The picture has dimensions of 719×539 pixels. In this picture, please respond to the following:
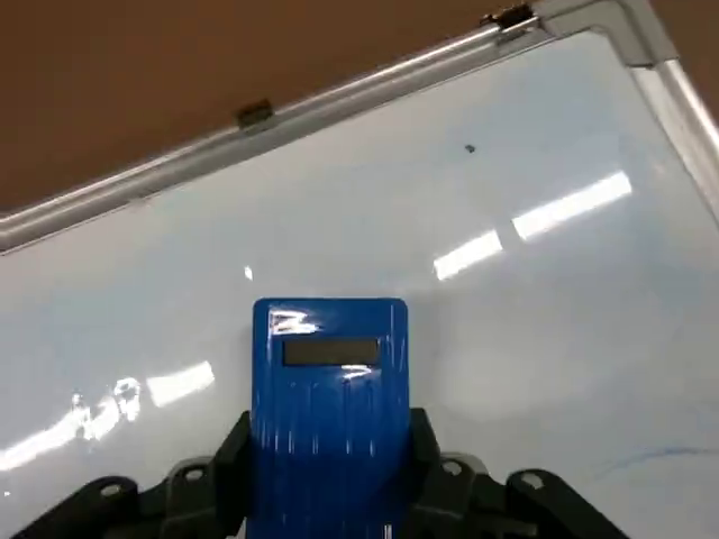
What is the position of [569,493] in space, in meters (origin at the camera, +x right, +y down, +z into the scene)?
(0.046, 0.049, 0.095)

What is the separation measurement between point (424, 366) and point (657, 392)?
88 millimetres

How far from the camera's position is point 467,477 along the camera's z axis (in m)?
0.101

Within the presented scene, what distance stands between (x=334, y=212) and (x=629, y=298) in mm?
123

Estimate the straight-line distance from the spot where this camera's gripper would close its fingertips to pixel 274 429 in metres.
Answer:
0.034

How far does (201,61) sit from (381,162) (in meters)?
0.104

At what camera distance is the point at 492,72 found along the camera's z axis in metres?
0.190

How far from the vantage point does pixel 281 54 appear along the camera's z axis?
206 mm

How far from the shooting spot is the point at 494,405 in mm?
166

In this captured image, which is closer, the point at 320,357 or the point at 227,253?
the point at 320,357

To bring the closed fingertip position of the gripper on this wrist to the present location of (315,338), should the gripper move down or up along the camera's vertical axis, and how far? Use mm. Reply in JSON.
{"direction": "up", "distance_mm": 34}

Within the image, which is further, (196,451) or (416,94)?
(416,94)

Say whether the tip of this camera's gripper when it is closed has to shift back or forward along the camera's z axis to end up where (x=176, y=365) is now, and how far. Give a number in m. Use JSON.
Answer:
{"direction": "forward", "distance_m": 0.020}

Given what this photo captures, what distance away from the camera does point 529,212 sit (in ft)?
0.585

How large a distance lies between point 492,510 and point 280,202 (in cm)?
13.7

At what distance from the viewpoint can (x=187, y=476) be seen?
104mm

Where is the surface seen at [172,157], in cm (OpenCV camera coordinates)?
(-8.2, -5.0, 18.9)

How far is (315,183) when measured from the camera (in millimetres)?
186

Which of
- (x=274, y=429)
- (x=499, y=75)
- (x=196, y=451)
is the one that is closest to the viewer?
(x=274, y=429)

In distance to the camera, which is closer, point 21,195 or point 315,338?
point 315,338

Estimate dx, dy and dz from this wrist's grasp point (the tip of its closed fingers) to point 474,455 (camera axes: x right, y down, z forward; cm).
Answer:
(5.1, 1.5, 0.8)

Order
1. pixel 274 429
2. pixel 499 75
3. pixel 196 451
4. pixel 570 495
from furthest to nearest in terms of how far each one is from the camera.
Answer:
pixel 499 75 → pixel 196 451 → pixel 274 429 → pixel 570 495

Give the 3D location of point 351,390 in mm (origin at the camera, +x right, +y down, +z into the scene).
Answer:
(-3, 36, 130)

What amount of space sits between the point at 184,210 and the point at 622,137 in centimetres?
18.9

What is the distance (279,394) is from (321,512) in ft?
0.118

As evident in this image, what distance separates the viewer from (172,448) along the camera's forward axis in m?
0.170

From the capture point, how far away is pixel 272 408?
5.06 inches
